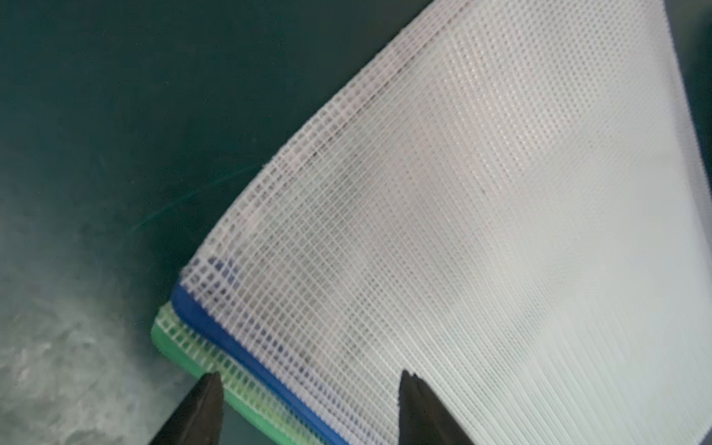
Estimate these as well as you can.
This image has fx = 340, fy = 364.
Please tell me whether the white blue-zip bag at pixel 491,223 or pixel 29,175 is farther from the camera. The white blue-zip bag at pixel 491,223 lies farther out.
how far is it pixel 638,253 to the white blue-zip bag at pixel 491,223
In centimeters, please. roughly 10.2 cm
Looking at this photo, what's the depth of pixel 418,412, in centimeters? Its depth is about 8.4 cm.
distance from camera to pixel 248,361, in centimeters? Depth: 10.7 cm.
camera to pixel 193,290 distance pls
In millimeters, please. The camera is 97 mm from pixel 193,290.
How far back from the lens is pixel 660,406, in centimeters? 23.3 cm or so.
